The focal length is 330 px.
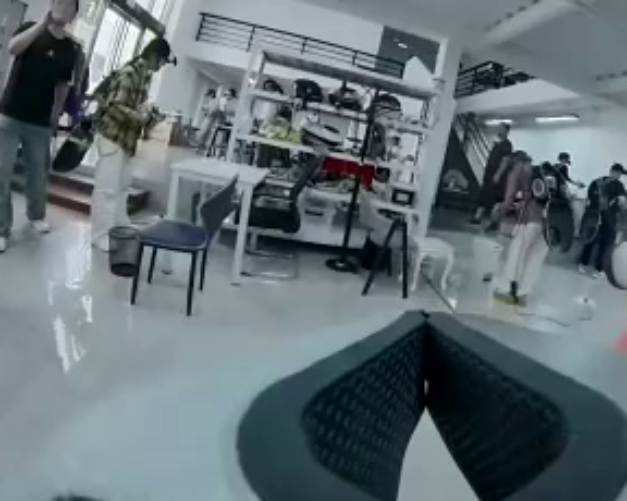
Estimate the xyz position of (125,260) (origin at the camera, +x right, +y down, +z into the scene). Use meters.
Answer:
(-1.323, 0.116, 2.382)

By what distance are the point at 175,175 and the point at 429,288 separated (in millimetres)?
2248

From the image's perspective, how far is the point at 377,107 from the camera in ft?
9.49

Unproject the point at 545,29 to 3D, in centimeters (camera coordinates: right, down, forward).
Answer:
(239.6, -231.1, 236.7)

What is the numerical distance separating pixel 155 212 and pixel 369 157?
8.284 feet

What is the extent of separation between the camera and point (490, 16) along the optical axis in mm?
2555

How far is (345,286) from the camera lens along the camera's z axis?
283.2cm

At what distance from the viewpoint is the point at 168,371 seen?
159.0 centimetres

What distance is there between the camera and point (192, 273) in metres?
1.99

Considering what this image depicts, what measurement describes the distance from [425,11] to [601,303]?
3916mm

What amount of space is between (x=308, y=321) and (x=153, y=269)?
42.40 inches

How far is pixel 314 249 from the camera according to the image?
361.5 cm

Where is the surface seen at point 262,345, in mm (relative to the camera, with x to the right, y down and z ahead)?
(-276, 501, 1860)

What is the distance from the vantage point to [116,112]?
2.29 m

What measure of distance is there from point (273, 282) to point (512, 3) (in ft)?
11.18

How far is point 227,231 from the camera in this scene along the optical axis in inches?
144.72

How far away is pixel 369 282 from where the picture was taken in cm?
264.4
